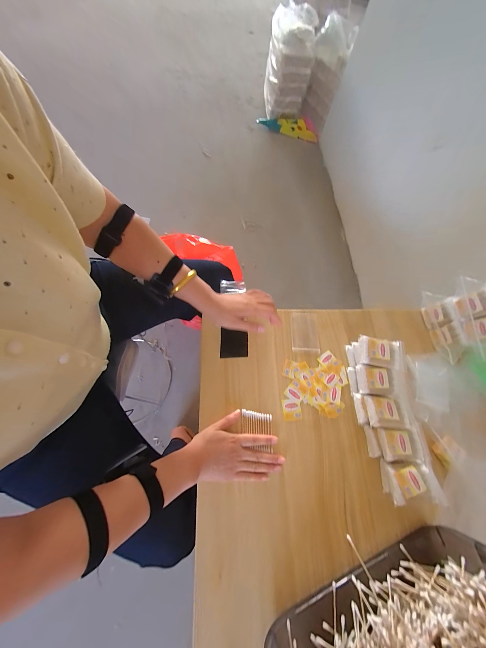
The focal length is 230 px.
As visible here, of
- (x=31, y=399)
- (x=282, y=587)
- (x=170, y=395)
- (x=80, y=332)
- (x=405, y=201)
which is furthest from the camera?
(x=405, y=201)

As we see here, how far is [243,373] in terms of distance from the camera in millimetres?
503

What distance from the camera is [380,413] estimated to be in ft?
1.461

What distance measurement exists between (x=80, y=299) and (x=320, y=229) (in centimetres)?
132.8

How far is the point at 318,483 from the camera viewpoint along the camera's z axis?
1.420 feet

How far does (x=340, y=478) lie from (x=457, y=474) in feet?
0.747

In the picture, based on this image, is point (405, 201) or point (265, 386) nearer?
point (265, 386)

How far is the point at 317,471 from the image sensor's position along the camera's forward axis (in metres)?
0.440

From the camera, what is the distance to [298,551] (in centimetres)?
39.4

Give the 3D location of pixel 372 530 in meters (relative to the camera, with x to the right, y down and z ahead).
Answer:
(0.233, 0.372, 0.411)

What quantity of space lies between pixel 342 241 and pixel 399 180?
1.873ft

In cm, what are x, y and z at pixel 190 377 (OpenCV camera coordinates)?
(-22.7, 23.2, 98.7)

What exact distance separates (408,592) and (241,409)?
1.240 feet

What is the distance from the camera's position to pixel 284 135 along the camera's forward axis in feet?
5.369

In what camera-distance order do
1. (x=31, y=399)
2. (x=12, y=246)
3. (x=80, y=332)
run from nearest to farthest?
(x=12, y=246)
(x=31, y=399)
(x=80, y=332)

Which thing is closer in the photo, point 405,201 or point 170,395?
point 170,395

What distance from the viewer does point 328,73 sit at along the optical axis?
1.496 meters

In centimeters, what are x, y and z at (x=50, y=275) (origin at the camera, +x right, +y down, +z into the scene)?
(-16.6, -4.2, 19.7)

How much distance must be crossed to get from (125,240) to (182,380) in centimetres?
74.4

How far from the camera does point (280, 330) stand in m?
0.536

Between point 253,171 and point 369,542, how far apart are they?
1795mm

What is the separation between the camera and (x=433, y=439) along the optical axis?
0.468 metres

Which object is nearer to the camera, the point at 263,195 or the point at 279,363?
the point at 279,363
